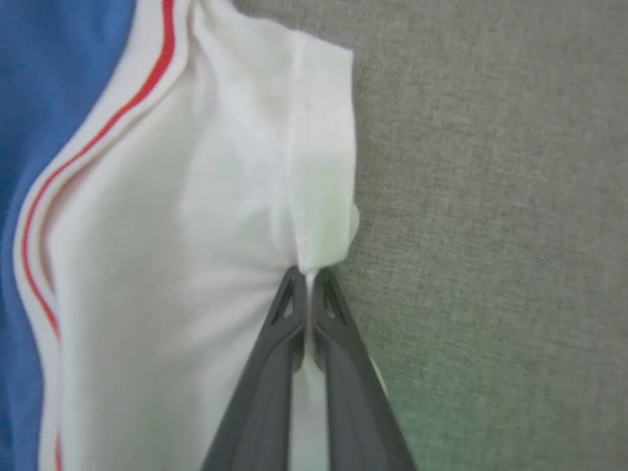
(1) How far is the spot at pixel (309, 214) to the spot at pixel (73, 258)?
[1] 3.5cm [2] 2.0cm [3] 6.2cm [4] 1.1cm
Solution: 3
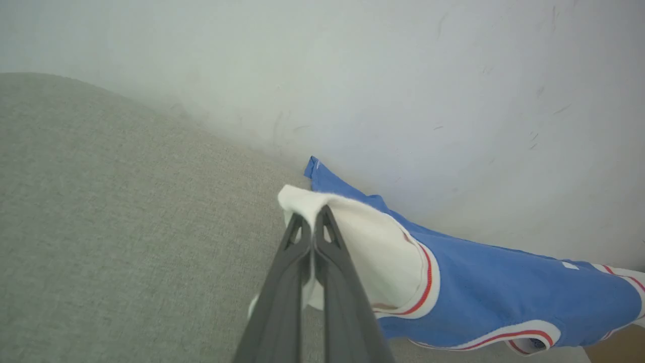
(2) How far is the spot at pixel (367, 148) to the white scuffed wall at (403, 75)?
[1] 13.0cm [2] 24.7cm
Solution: 1
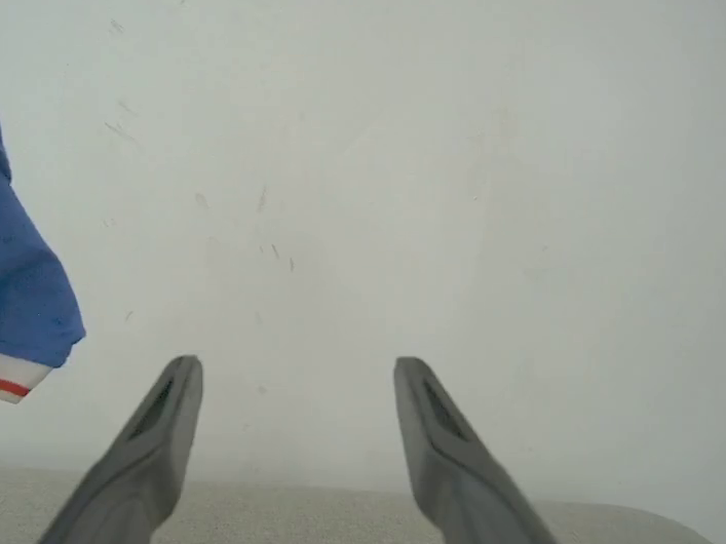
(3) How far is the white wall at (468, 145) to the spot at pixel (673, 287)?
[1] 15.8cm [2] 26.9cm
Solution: 2
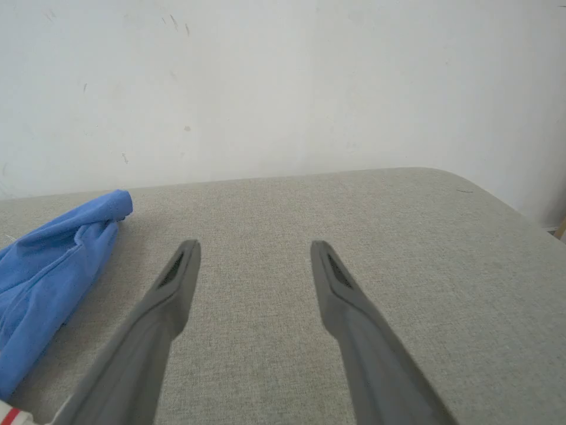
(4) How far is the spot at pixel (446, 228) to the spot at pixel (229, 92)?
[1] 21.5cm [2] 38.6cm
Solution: 2
